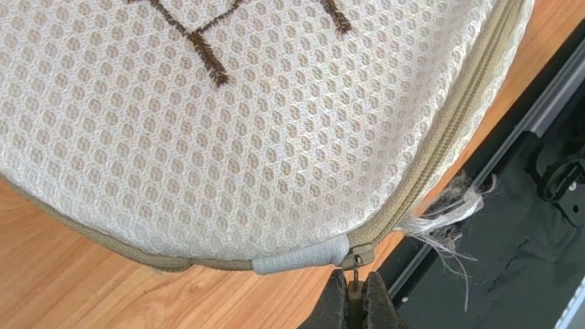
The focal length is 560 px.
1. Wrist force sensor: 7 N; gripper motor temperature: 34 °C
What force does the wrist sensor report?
7 N
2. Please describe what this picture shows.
A white mesh fabric item with brown stitching and a tan zippered edge is seen close up over a wood-look surface, with frayed white threads and a dark object to the right.
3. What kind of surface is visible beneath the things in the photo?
It is a light brown surface with a wood-like grain.
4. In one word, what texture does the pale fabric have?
Mesh
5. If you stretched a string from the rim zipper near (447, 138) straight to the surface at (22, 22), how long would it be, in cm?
11
